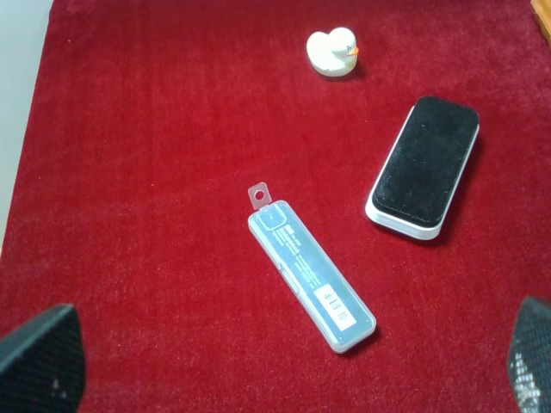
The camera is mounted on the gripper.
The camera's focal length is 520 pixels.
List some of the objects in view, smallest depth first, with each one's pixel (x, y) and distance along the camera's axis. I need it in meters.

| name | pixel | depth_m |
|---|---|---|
| clear plastic case | [331, 302] | 0.373 |
| white rubber duck | [334, 53] | 0.491 |

